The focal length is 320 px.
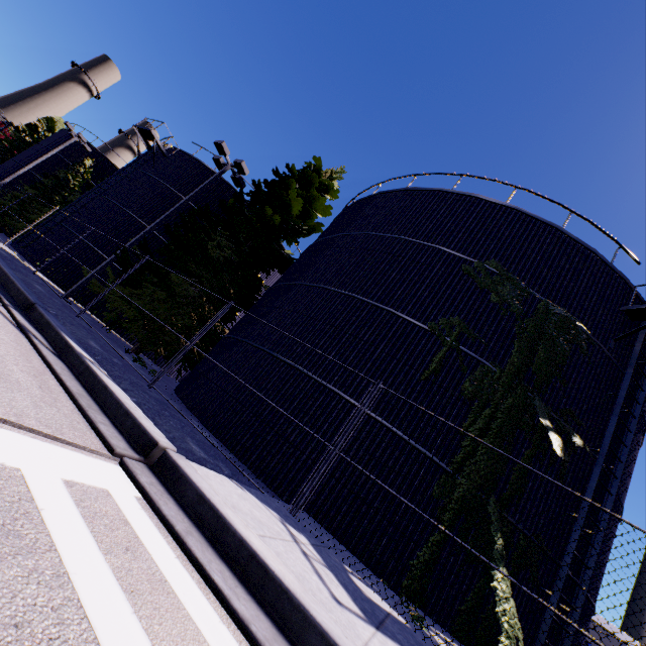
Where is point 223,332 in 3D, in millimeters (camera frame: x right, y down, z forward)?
(-5089, 491, 16531)

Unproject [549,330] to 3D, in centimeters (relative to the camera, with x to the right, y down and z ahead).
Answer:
(681, 23, 970)

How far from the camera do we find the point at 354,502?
7621 millimetres

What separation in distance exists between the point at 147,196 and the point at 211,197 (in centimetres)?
402

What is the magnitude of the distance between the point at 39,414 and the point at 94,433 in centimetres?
62

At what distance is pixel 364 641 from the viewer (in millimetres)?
2727

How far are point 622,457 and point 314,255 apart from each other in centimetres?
1228

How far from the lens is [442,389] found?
8.80 meters

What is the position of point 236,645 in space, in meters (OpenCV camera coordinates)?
(-0.53, 1.97, 1.97)

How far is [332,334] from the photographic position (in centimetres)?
1014

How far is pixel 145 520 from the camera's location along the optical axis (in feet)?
8.26

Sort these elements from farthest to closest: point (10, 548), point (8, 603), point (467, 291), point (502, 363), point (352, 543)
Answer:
1. point (467, 291)
2. point (502, 363)
3. point (352, 543)
4. point (10, 548)
5. point (8, 603)

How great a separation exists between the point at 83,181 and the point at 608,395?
42202mm

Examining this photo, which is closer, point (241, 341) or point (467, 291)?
point (467, 291)

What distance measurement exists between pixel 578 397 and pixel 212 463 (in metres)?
10.1

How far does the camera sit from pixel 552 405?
9109 mm

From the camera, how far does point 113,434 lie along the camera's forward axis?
3.46 m

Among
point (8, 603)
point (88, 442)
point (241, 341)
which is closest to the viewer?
point (8, 603)

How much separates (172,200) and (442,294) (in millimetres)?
19289

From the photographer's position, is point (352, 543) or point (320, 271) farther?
point (320, 271)

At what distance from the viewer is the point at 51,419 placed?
290cm

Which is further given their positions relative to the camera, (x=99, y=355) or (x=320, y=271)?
(x=320, y=271)

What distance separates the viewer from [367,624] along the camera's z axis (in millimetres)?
3229
